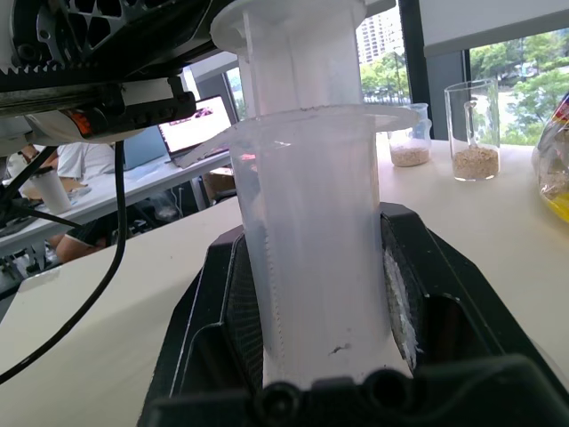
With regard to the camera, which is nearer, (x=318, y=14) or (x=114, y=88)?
(x=318, y=14)

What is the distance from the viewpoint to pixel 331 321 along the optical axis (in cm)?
8.0

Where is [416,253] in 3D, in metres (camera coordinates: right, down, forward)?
(0.026, 0.008, 0.068)

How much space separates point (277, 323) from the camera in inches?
3.28

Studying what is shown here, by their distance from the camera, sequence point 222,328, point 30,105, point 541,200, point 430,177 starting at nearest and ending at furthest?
point 222,328
point 30,105
point 541,200
point 430,177

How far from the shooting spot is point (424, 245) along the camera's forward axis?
0.070m

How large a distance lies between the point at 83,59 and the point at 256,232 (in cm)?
7.1

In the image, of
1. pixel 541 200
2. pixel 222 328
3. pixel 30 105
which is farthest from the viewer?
pixel 541 200

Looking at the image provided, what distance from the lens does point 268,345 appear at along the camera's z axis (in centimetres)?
8.7

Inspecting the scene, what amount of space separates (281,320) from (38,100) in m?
0.093

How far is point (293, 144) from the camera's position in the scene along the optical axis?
0.073 m

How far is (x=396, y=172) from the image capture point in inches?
21.02

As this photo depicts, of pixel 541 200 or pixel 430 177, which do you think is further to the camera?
pixel 430 177

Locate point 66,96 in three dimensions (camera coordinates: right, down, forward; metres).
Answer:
(-0.064, -0.035, 0.104)

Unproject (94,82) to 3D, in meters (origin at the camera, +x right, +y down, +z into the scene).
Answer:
(-0.053, -0.037, 0.100)

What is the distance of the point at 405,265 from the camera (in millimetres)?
67

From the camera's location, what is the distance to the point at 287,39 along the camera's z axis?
7.5 centimetres

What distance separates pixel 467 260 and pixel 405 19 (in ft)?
2.844

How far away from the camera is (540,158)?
32.9cm

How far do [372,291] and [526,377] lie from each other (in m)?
0.032

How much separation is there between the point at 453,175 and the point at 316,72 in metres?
0.449

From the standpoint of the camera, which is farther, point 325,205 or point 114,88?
point 114,88
